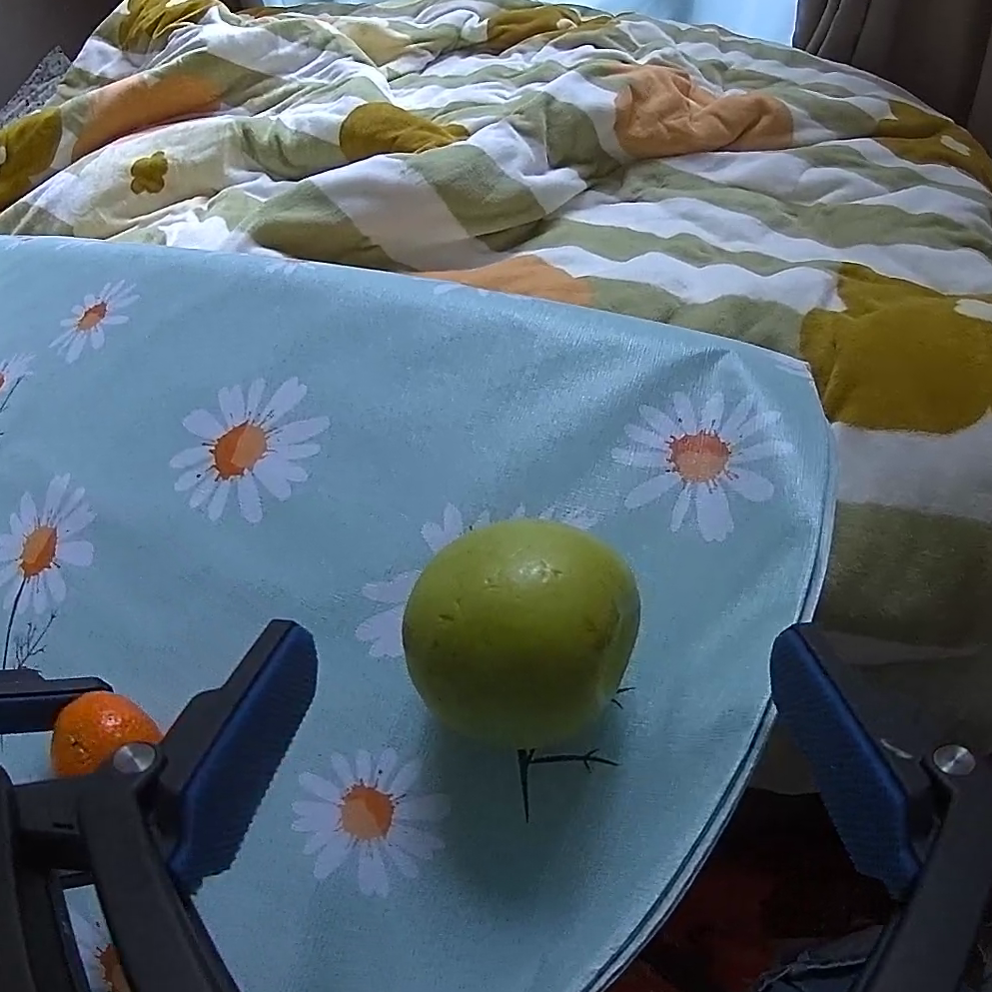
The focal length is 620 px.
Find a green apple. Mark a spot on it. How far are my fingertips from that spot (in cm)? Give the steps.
Where the fingertips would meet: pixel (543, 634), depth ~ 12.9 cm
Green apple: pixel (520, 632), depth ~ 11.1 cm
Ahead = object depth - fingertip depth = 11.1 - 12.9 = -1.8 cm
Right of the fingertips ~ -0.4 cm
Down from the fingertips ~ -0.6 cm
Straight-line distance = sqrt(ahead**2 + right**2 + down**2) = sqrt((-1.8)**2 + (-0.4)**2 + (-0.6)**2) = 1.9 cm
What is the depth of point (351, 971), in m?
0.11
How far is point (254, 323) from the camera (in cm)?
22.9
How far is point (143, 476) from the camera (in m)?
0.19
